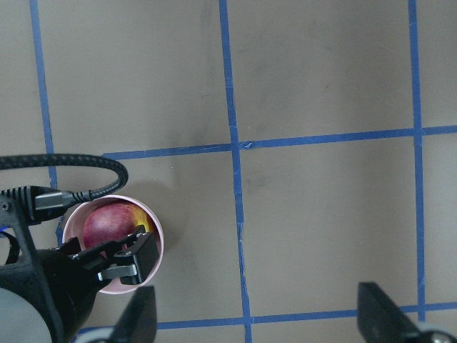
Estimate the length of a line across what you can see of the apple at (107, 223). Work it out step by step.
Physical span ~ 7.2 cm
Edges: (83, 230), (146, 213)
Span in pixels = sqrt((146 - 83)**2 + (230 - 213)**2) = 65 px
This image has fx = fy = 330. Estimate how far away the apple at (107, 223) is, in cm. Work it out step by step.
Distance from the camera = focal length * physical span / span in pixels = 330 * 7.2 / 65 = 36.6 cm
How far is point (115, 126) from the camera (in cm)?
42.7
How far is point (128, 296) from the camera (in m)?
0.449
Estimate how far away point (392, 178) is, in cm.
42.8
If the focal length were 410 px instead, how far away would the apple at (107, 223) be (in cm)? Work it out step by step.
Distance from the camera = focal length * physical span / span in pixels = 410 * 7.2 / 65 = 45.4 cm
